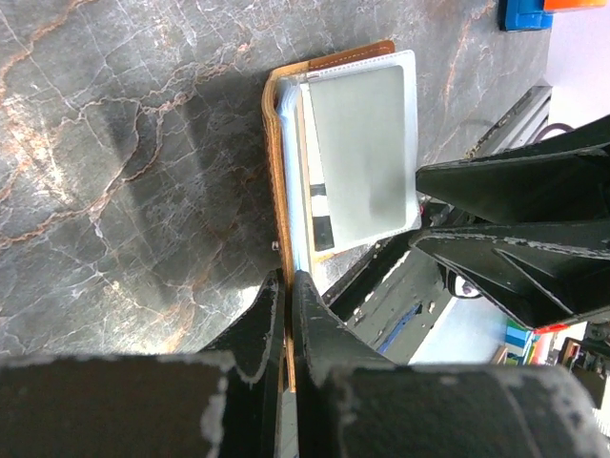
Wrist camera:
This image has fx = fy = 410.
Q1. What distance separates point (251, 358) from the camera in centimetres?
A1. 7.5 cm

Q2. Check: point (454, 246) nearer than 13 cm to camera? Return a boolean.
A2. False

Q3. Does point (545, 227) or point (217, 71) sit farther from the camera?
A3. Point (545, 227)

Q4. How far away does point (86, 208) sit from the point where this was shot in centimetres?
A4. 12.8 cm

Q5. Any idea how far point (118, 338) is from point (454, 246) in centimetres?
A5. 14.9 cm

